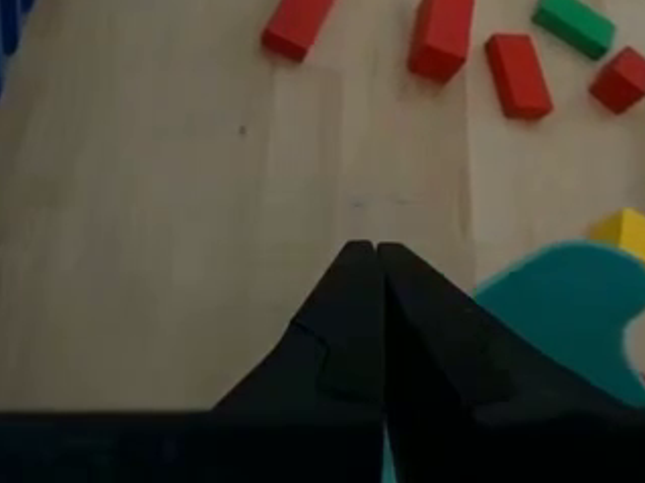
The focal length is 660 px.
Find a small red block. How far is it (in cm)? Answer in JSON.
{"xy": [510, 49], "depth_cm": 45.4}
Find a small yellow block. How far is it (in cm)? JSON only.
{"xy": [627, 230], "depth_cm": 39.2}
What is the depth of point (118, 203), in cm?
34.2
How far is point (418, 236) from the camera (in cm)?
38.4
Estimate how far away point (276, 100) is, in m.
0.399
